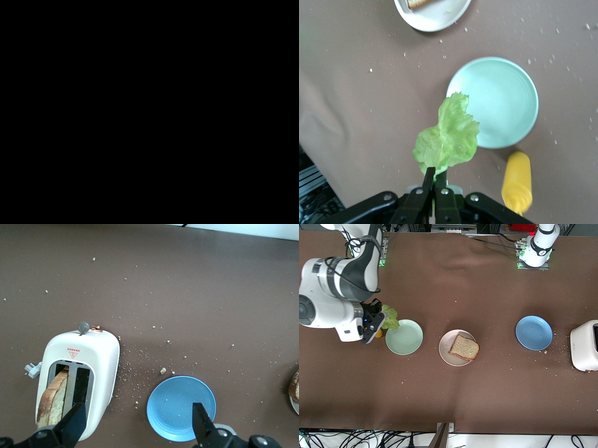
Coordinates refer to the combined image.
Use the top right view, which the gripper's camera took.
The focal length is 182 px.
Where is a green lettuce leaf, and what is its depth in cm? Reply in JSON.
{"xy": [447, 137], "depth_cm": 15.7}
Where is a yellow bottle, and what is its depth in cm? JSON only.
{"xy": [517, 179], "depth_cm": 30.4}
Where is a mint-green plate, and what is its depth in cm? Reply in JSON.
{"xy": [499, 102], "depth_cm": 40.3}
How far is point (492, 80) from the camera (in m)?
0.397
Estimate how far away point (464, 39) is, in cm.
40.6
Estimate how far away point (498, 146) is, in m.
0.405
